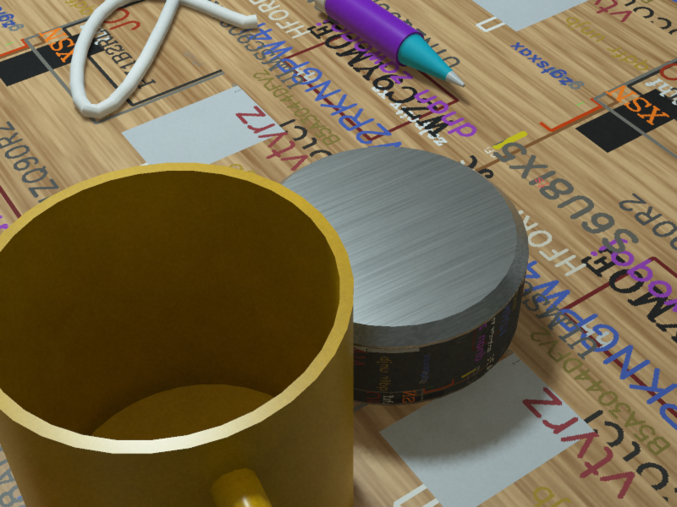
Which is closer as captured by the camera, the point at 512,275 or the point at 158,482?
the point at 158,482

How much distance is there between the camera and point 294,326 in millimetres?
287

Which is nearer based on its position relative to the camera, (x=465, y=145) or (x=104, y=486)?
(x=104, y=486)

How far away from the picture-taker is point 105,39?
0.455 m

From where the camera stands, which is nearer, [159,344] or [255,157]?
[159,344]

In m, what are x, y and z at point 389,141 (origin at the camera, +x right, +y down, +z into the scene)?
(0.019, -0.042, 0.406)

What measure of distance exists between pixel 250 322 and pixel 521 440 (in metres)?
0.086

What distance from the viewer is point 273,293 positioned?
0.930 ft

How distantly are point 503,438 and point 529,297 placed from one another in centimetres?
5.7

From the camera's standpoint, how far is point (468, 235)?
0.321 m

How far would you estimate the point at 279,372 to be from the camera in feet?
1.009

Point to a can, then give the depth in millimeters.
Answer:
[421, 267], 312 millimeters

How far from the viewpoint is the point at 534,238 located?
14.54 inches

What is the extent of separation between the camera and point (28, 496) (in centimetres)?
23.9

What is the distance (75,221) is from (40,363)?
3.9cm

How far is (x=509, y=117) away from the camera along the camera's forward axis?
416mm

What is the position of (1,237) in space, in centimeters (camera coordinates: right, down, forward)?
(-7.7, -0.4, 24.6)

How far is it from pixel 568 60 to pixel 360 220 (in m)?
0.161
